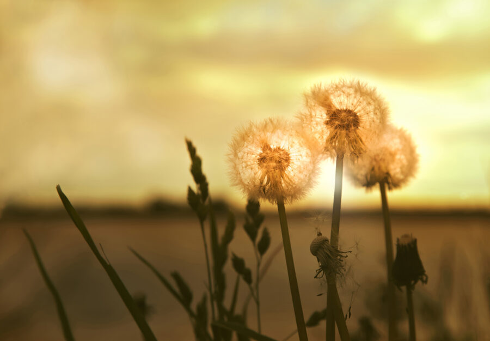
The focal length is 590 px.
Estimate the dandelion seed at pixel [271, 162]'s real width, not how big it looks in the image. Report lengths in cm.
4.6
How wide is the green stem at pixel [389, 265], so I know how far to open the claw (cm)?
0.4
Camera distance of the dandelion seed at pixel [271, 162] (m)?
0.299
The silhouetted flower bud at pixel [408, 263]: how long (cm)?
2.7
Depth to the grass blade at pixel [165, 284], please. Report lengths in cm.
33.0
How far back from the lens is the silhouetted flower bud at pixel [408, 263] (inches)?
11.8
